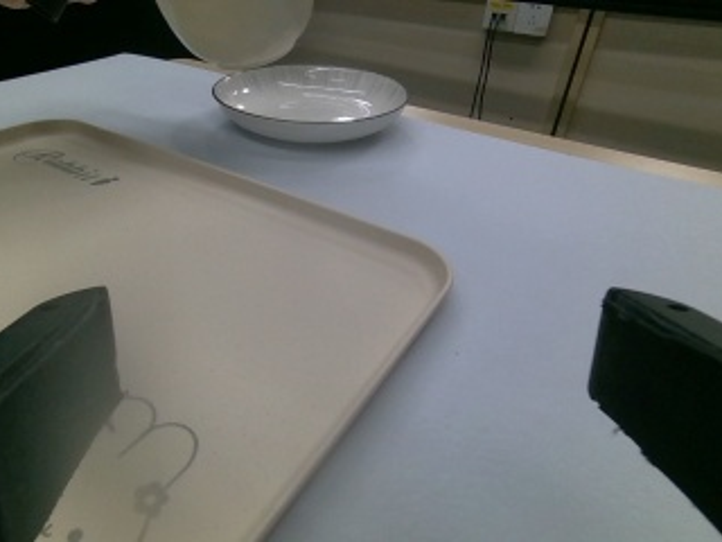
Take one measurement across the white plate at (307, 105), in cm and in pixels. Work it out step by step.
True size ~ 17.0 cm
Opposite edges: (222, 103), (404, 103)
Apparent size = 404 - 222 = 182 px
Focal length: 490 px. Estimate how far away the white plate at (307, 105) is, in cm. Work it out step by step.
Distance from the camera = focal length * true size / apparent size = 490 * 17.0 / 182 = 45.8 cm
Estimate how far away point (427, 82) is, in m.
1.543
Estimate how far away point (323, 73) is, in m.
0.523
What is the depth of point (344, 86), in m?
0.512
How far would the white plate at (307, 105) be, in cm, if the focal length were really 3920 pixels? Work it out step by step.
Distance from the camera = focal length * true size / apparent size = 3920 * 17.0 / 182 = 366.2 cm
